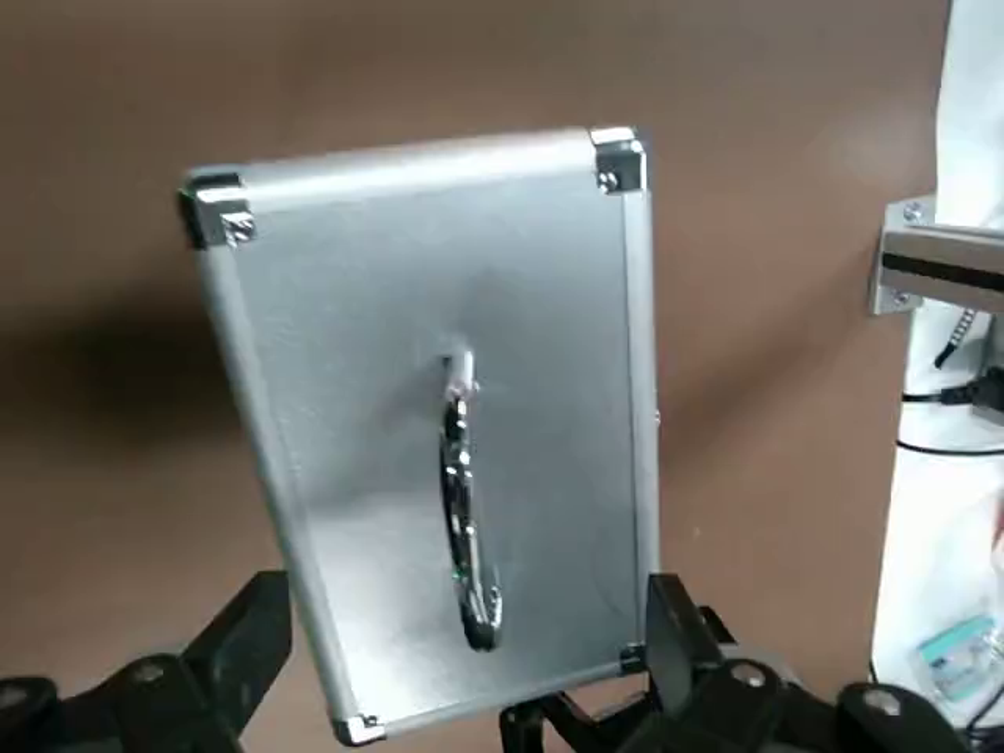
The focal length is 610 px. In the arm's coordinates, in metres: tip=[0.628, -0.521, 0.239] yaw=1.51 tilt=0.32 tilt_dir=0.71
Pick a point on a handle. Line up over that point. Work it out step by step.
Handle: pixel (479, 595)
Where the gripper would land: (444, 472)
Error right in the image ≈ 0.010 m
Error up in the image ≈ -0.047 m
Image right, in the arm's axes = (cos(yaw), sin(yaw)) = (cos(1.51), sin(1.51)) = (0.061, 0.998)
Image up, in the arm's axes = (-sin(yaw), cos(yaw)) = (-0.998, 0.061)
Move = error right × image right + error up × image up = 0.010 × (0.061, 0.998) + (-0.047) × (-0.998, 0.061) = (0.048, 0.007) m
Goal = tip + move = (0.628, -0.521) + (0.048, 0.007) = (0.676, -0.514) m
Length of the move = √(0.048² + 0.007²) = 0.049 m
Lined up already (within 0.02 m)? 0.049 ≥ 0.02, so no
